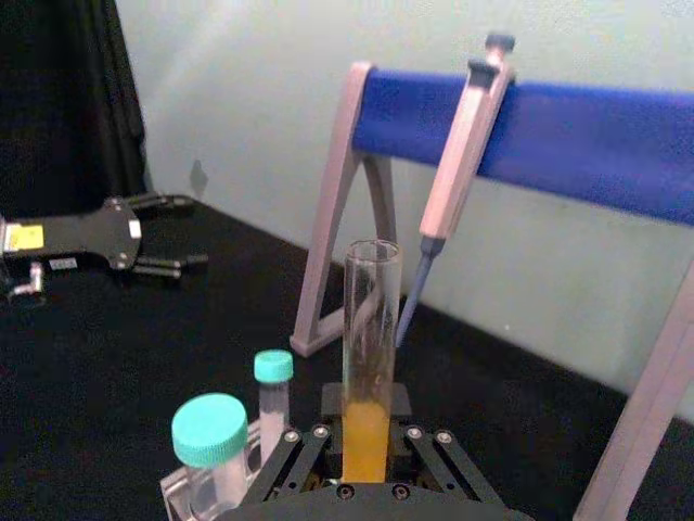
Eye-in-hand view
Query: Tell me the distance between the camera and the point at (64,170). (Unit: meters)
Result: Measured from the camera, the point at (64,170) is 0.865 meters away.
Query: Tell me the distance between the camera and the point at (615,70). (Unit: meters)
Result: Measured from the camera, the point at (615,70) is 0.333 meters away.
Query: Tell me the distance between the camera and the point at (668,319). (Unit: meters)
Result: Measured from the camera, the point at (668,319) is 0.235 meters away.
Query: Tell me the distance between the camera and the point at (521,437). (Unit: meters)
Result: Measured from the camera, the point at (521,437) is 0.348 meters away.
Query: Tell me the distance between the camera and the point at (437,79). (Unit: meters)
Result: Measured from the camera, the point at (437,79) is 0.321 meters away.
